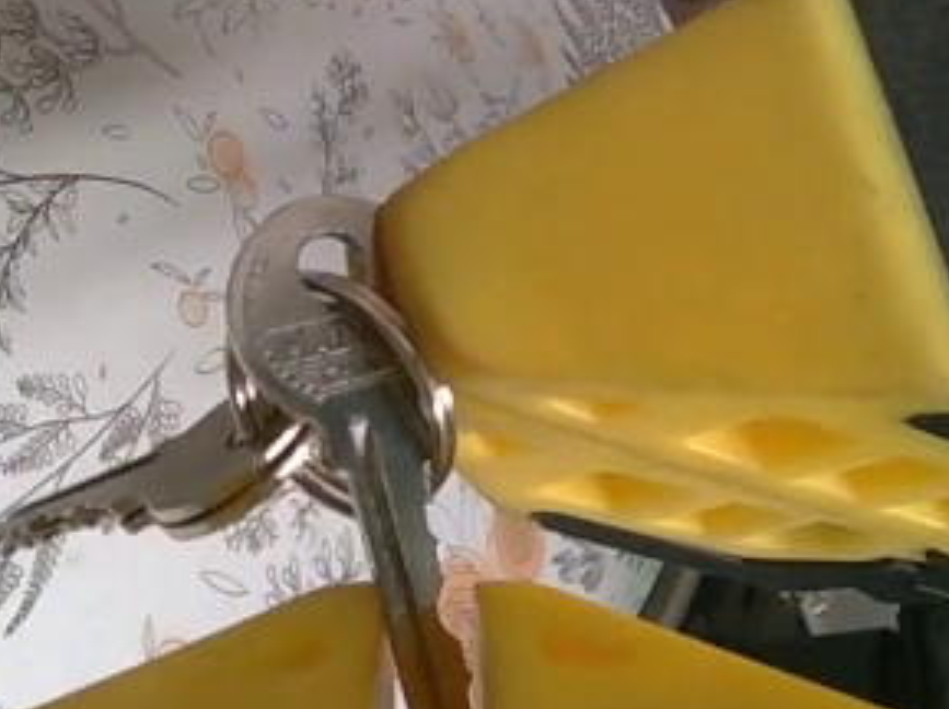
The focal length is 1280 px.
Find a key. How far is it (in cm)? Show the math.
Position in the image: (323, 346)
Edges: (277, 214), (469, 682)
Apparent span = √((469 − 277)² + (682 − 214)²) = 506 px
Actual span ≈ 3.5 cm
Depth = focal length × actual span / apparent span = 1280 × 3.5 / 506 = 8.9 cm
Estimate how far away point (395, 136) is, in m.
0.373
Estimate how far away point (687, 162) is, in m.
0.089
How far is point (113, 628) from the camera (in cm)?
23.7
